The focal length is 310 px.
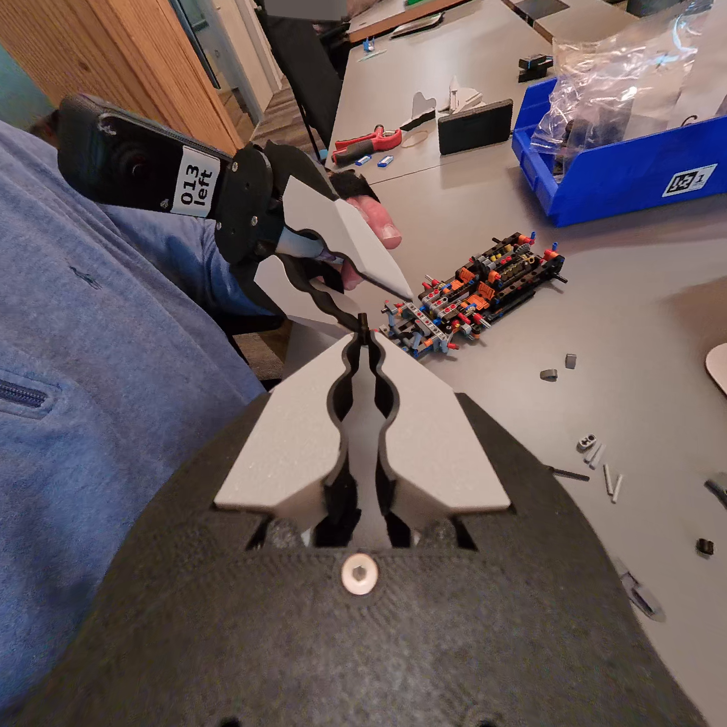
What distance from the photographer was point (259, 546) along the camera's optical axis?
5.9 cm

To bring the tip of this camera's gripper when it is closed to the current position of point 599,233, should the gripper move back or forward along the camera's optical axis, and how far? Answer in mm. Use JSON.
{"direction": "forward", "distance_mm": 247}

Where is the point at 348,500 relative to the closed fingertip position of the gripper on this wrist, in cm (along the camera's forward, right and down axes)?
(15.1, -1.5, 15.1)

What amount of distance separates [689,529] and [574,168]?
36.7cm

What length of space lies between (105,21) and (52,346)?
456 mm

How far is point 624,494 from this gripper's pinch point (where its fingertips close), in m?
0.26

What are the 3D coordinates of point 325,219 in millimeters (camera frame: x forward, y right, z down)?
(164, -20, -77)

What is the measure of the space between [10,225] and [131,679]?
13.14 inches

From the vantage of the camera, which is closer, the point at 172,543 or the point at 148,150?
the point at 172,543

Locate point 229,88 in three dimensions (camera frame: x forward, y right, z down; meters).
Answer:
(3.728, -1.636, -3.358)

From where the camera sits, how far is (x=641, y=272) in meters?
0.35

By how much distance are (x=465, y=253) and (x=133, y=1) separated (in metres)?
0.56

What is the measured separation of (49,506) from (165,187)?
21.4cm

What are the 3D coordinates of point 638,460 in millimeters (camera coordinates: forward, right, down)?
(259, 233, 82)

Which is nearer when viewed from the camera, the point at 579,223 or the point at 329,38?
the point at 579,223

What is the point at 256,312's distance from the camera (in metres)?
0.45

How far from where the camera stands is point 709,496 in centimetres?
23.4

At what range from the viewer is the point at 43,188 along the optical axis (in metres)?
0.26

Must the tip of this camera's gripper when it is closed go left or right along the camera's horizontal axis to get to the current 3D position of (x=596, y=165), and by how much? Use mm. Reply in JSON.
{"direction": "right", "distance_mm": 263}

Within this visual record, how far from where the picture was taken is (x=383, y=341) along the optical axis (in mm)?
122

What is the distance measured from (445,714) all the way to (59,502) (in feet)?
0.89

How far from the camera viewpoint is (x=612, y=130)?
0.39 meters

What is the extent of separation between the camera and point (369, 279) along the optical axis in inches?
6.00

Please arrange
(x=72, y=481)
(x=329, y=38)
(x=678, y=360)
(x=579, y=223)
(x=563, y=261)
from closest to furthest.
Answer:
(x=72, y=481) → (x=678, y=360) → (x=563, y=261) → (x=579, y=223) → (x=329, y=38)

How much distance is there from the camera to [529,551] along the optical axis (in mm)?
56

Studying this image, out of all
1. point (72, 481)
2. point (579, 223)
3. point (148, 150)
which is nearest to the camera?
point (148, 150)
